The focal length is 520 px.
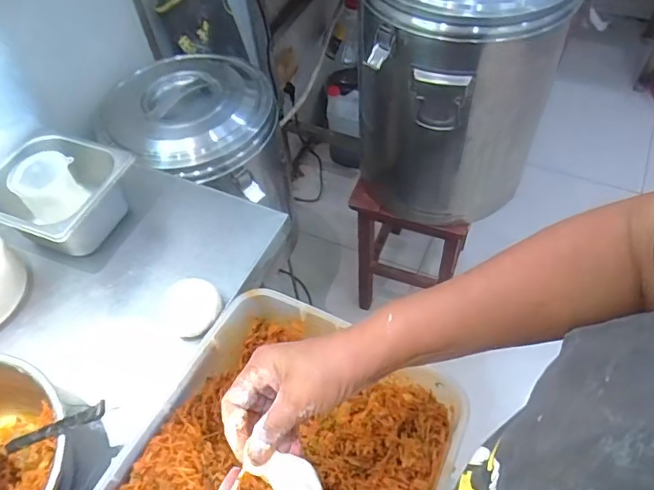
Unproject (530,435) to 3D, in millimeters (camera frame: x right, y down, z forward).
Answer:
(108, 102, 269)

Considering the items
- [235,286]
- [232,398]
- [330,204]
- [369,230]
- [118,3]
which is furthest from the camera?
[330,204]

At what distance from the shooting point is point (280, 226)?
73.2 cm

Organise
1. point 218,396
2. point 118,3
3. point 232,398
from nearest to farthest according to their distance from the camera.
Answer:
point 232,398, point 218,396, point 118,3

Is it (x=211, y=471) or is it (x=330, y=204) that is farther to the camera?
(x=330, y=204)

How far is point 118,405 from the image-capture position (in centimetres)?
59.0

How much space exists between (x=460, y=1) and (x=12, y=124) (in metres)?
0.62

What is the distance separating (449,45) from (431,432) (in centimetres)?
54.1

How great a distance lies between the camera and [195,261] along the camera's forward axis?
71.2 centimetres

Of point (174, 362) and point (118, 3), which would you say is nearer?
point (174, 362)

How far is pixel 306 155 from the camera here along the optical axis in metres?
1.74

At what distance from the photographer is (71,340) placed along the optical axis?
648mm

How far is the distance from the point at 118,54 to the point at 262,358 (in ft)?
2.66

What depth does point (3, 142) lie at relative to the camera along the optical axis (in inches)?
27.69

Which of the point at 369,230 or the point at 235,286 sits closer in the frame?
the point at 235,286

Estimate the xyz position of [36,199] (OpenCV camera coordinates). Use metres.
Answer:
(-0.376, -0.057, 0.690)

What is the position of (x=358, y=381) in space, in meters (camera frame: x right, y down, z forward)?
(0.022, 0.097, 0.361)

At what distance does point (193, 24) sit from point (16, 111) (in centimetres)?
43.5

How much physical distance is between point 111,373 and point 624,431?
1.858 ft

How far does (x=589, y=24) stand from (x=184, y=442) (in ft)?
6.83

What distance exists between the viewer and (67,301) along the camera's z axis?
0.68 metres

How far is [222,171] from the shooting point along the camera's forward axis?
35.27 inches

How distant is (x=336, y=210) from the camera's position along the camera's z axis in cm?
167.8
